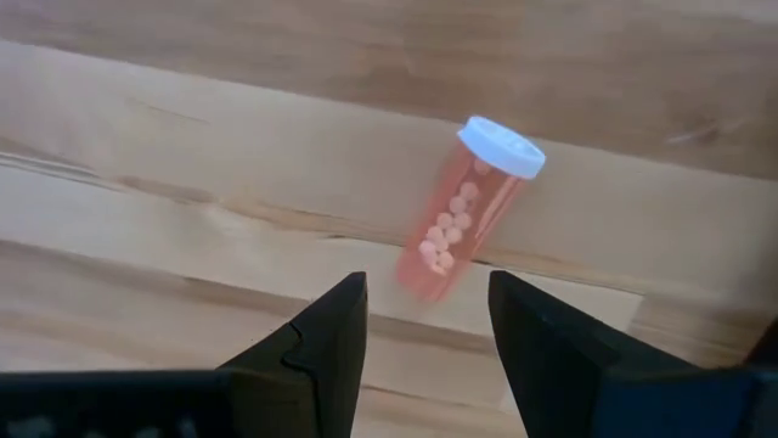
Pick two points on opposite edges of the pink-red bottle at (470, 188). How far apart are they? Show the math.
Actual size ≈ 7.5 cm
Edge pixels: (399, 281), (514, 131)
Apparent size = √((514 - 399)² + (281 - 131)²) = 189 px
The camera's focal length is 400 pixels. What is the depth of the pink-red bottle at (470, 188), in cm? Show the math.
Distance from the camera = focal length · actual size / apparent size = 400 · 7.5 / 189 = 15.9 cm
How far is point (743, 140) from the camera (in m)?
0.128
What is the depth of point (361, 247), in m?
0.160
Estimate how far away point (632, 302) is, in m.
0.159
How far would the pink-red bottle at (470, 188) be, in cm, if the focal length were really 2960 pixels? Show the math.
Distance from the camera = focal length · actual size / apparent size = 2960 · 7.5 / 189 = 117.5 cm
